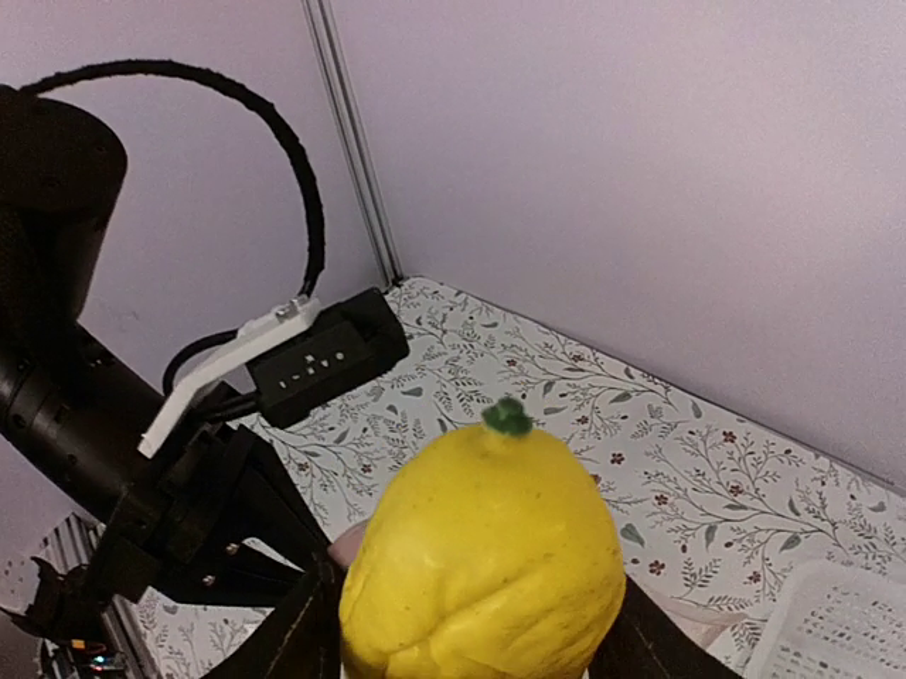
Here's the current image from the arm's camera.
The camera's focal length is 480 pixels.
Which direction along each gripper axis, and how far, to get the fingertips on the food?
right: 0.003 meters; up: 0.029 meters; back: 0.019 meters
